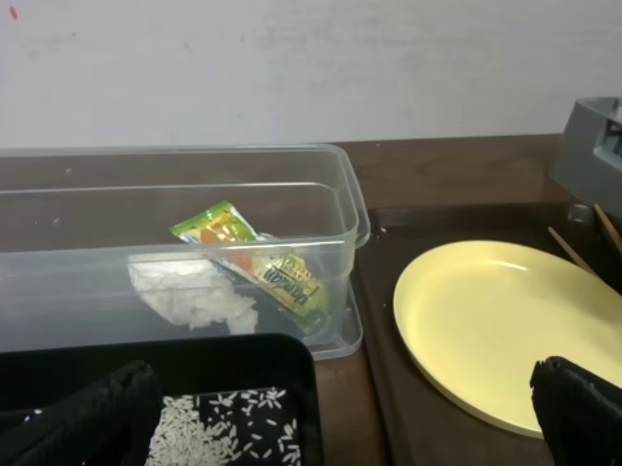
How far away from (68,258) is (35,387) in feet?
0.287

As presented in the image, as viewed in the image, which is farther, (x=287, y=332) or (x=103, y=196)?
(x=103, y=196)

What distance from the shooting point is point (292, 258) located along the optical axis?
242 mm

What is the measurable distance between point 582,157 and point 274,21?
0.403 metres

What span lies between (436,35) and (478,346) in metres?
0.429

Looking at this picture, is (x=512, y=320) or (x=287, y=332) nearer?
(x=287, y=332)

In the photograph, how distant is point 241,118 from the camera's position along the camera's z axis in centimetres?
57.0

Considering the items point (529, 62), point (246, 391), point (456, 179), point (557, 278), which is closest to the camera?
point (246, 391)

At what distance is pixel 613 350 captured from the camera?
0.935 ft

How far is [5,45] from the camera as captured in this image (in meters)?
0.490

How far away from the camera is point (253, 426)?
247 mm

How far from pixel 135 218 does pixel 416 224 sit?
10.29 inches

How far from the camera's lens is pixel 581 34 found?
569mm

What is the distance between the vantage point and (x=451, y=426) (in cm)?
24.5

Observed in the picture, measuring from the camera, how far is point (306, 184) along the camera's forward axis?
1.138ft

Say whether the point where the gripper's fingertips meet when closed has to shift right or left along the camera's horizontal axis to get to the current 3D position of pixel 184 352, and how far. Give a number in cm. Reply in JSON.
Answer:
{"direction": "left", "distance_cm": 8.0}

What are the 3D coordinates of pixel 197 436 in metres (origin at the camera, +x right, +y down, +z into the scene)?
(-0.063, 0.115, 0.242)

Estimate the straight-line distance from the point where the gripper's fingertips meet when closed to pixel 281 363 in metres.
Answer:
0.173

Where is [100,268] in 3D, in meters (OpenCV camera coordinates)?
(-0.112, 0.019, 0.234)

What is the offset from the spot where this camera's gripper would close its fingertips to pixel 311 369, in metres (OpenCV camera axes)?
(-0.006, 0.043, 0.141)

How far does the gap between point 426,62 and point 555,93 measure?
0.222m

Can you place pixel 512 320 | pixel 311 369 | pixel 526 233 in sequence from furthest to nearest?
pixel 526 233 > pixel 512 320 > pixel 311 369

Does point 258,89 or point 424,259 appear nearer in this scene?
point 424,259

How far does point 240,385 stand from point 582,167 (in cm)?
45.3

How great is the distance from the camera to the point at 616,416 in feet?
0.205

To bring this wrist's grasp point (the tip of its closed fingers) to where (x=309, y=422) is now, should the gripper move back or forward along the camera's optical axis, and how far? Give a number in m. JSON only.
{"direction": "forward", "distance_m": 0.144}

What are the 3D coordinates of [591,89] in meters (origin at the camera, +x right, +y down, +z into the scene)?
(0.437, -0.223, 0.618)
